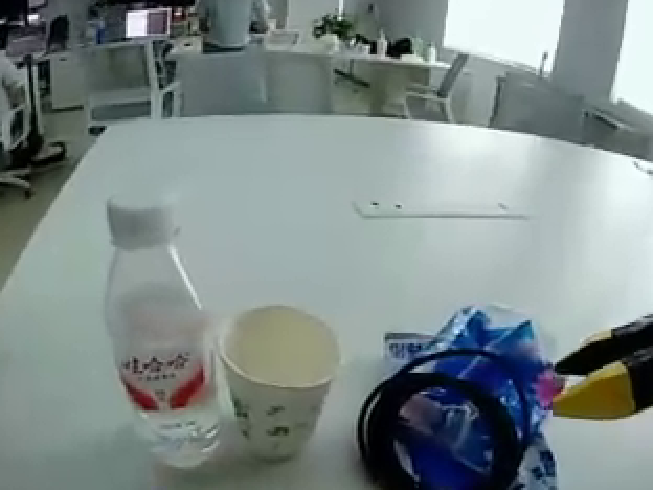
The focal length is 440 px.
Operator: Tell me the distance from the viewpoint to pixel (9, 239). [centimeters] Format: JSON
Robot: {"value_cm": 197}
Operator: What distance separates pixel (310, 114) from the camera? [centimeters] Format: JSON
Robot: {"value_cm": 125}
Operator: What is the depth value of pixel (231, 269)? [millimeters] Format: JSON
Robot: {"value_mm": 458}
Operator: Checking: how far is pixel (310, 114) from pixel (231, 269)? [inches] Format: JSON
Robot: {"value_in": 35}
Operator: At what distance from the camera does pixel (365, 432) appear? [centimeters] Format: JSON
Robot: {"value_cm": 27}
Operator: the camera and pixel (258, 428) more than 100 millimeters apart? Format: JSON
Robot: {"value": true}
